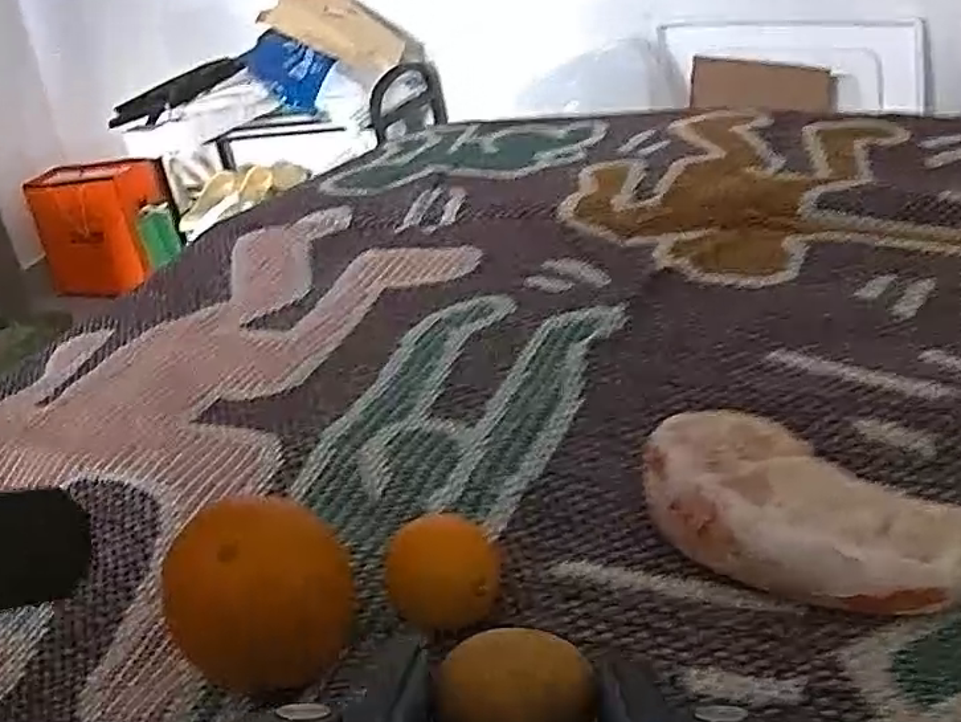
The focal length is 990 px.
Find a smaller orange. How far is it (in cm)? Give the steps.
Position in the image: (440, 567)
Endpoints: (442, 513), (442, 636)
Size in pixels = 636 - 513 = 123 px
Real size ~ 2.5 cm
Distance from the camera = focal length * real size / size in pixels = 990 * 2.5 / 123 = 20.1 cm
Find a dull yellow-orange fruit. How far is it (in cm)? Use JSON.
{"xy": [515, 696], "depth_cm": 12.5}
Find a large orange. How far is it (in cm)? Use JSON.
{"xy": [257, 592], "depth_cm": 18.3}
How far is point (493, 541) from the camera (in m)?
0.225
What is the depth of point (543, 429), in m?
0.256
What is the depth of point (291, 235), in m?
0.418
